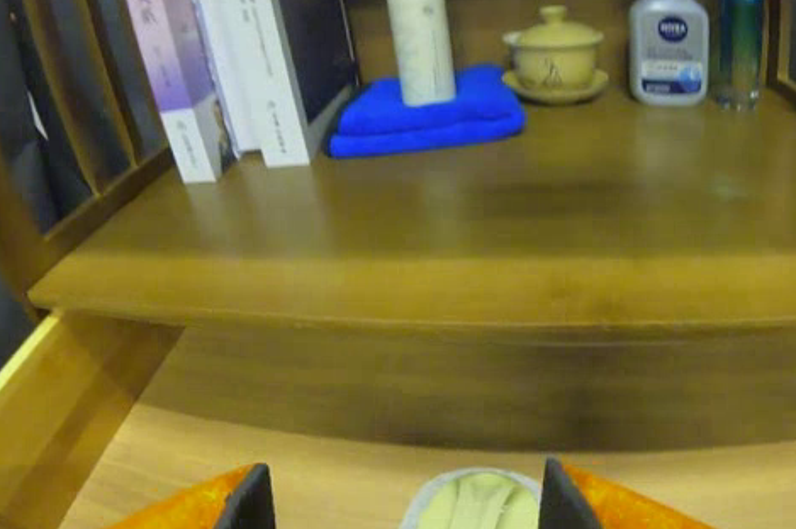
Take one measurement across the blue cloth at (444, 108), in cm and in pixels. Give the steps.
True size: about 12.6 cm
Opposite edges: (336, 124), (516, 98)
Size in pixels = sqrt((516 - 336)^2 + (124 - 98)^2) = 182 px
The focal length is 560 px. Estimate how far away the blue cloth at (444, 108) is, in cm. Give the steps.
Distance from the camera = focal length * true size / size in pixels = 560 * 12.6 / 182 = 38.8 cm
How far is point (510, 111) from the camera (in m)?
0.36
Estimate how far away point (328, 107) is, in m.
0.41
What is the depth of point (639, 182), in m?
0.29
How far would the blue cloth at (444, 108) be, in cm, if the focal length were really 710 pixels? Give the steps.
Distance from the camera = focal length * true size / size in pixels = 710 * 12.6 / 182 = 49.2 cm
